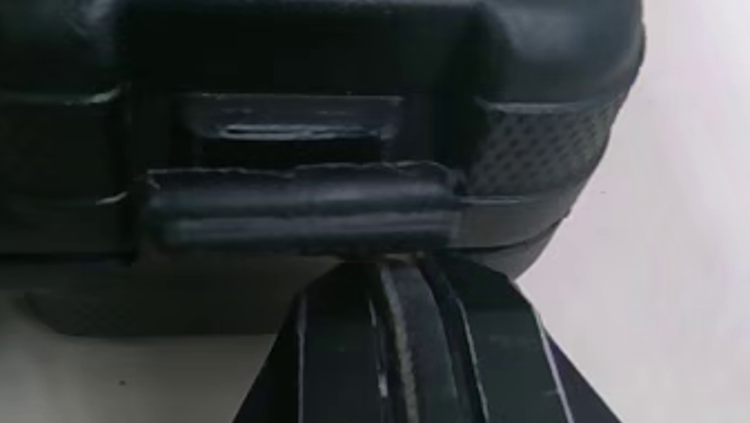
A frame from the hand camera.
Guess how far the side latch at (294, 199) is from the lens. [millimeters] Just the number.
77
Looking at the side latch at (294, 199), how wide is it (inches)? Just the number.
0.5
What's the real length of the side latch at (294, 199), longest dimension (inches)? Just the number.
1.1
